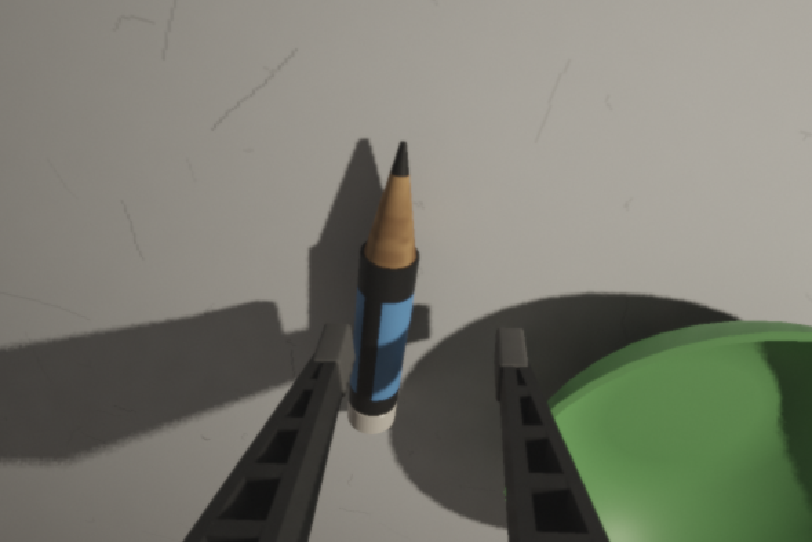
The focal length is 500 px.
Is the gripper's aim off the bowl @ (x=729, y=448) by no more than 2 inches?
A: Yes B: No
B
Is the gripper's aim off the marker by no more than 1.2 inches?
A: Yes B: No
A
Is the gripper's aim off point (x=422, y=464) by no more than 1.5 inches?
A: No B: Yes
A
gripper pushed 2 inches where it points... still short of point (x=131, y=482)?
A: Yes B: No
B
